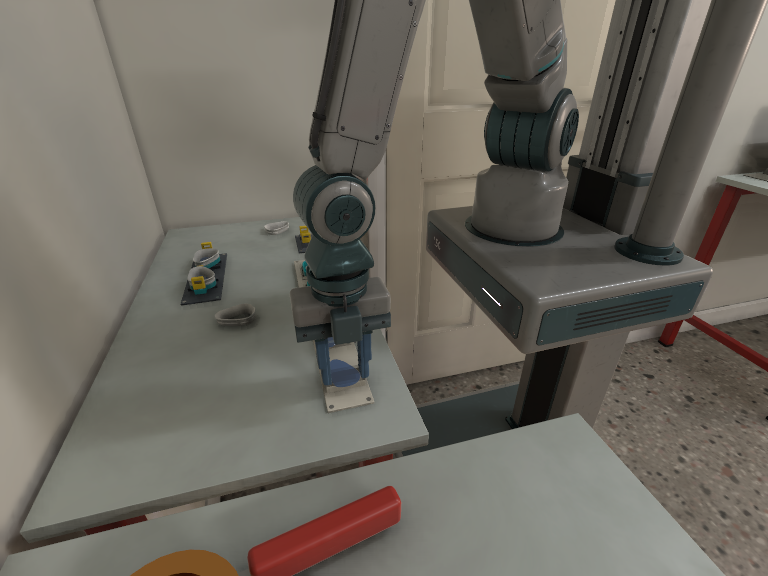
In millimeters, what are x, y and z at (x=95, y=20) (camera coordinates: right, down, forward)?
(-573, -531, 789)

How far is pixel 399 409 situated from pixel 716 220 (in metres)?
1.640

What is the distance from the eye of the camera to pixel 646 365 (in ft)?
5.509

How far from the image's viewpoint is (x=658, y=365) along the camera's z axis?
1.679 meters

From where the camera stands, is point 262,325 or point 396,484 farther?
point 262,325

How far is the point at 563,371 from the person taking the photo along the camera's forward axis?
86.0cm

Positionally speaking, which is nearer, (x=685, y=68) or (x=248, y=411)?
(x=248, y=411)

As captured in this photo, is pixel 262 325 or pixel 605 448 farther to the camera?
pixel 262 325

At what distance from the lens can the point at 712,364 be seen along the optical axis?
66.28 inches

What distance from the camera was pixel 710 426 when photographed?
1.403m

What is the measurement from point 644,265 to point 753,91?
1.324 m

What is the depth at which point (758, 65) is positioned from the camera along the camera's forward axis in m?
1.292

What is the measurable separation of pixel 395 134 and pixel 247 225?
0.467m

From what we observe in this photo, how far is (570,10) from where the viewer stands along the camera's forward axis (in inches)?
41.56

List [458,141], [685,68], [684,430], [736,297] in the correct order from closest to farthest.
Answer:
1. [685,68]
2. [458,141]
3. [684,430]
4. [736,297]

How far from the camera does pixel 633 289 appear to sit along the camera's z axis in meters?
0.527

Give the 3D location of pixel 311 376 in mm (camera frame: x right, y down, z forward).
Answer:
(-100, 123, 551)

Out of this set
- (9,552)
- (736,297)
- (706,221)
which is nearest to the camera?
(9,552)

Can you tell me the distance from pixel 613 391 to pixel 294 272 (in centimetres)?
137.6

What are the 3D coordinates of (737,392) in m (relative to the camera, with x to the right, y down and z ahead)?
(1.373, 0.406, 1.544)

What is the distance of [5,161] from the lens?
1.508ft

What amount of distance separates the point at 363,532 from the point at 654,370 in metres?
1.743

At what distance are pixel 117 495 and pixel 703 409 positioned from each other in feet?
5.964
